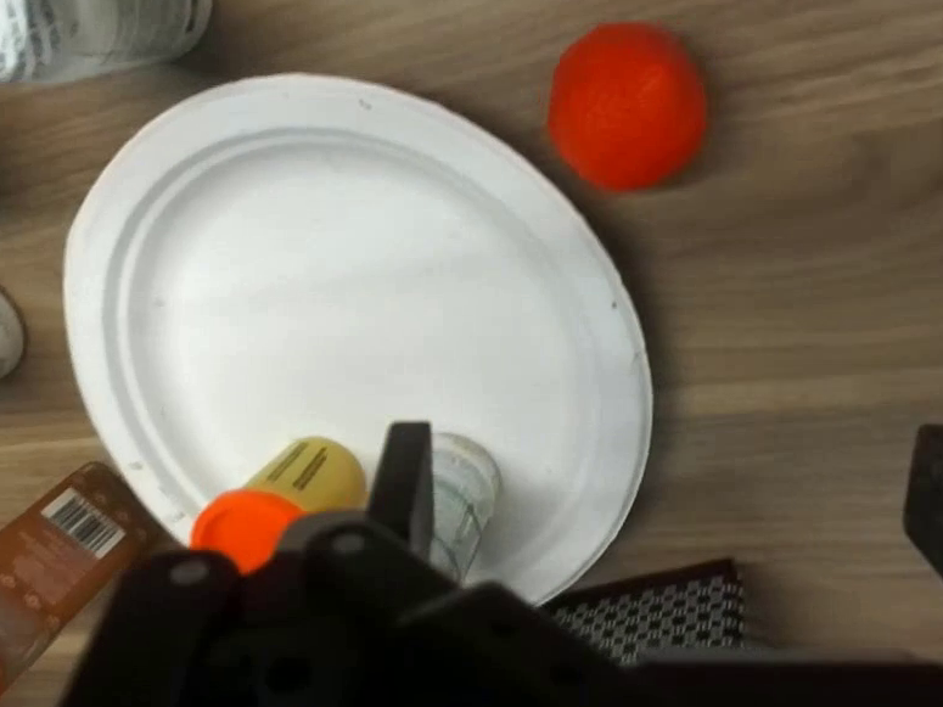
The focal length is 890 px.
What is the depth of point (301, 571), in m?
0.112
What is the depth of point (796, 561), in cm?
32.1
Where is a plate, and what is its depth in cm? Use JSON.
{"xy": [332, 291], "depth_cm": 32.2}
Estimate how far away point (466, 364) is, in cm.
32.0
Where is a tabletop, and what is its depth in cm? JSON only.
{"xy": [880, 253], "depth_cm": 27.2}
